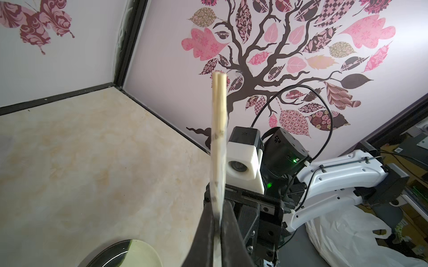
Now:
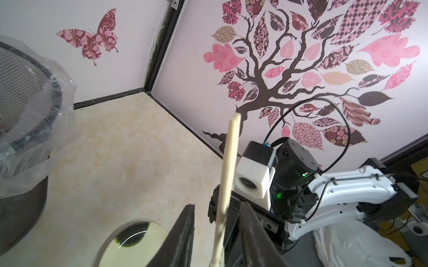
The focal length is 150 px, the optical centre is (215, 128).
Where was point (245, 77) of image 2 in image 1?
[229, 64]
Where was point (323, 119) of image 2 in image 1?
[309, 105]
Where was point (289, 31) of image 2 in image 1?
[272, 13]
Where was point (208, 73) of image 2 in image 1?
[187, 62]
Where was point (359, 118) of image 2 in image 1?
[342, 101]
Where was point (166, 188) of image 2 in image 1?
[149, 195]
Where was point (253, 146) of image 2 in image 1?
moved
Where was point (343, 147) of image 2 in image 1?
[328, 131]
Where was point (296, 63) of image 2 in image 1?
[281, 48]
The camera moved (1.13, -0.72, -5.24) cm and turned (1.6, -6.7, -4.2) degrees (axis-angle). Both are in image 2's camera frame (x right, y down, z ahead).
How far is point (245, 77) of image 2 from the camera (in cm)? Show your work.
Match in image 1: (229, 64)
Lens distortion: small, but non-square pixels can throw off triangulation
Depth: about 67.0 cm
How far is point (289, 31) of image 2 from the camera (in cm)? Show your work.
Match in image 1: (272, 13)
Lens distortion: small, but non-square pixels can throw off triangulation
Depth: about 56.5 cm
